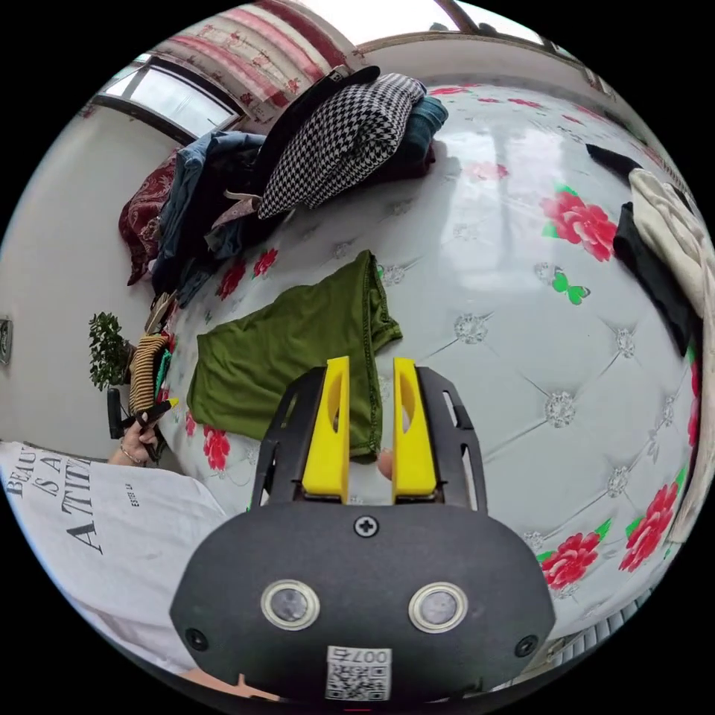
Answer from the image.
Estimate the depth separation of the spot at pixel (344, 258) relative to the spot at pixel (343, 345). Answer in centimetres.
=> 4.8 cm
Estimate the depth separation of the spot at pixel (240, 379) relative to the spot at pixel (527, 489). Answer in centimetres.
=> 20.0 cm
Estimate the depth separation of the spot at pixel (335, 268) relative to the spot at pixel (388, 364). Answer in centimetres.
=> 7.6 cm
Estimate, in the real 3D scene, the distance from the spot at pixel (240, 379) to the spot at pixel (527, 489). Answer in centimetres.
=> 41.8 cm
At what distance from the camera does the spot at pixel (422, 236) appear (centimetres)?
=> 24.2 cm
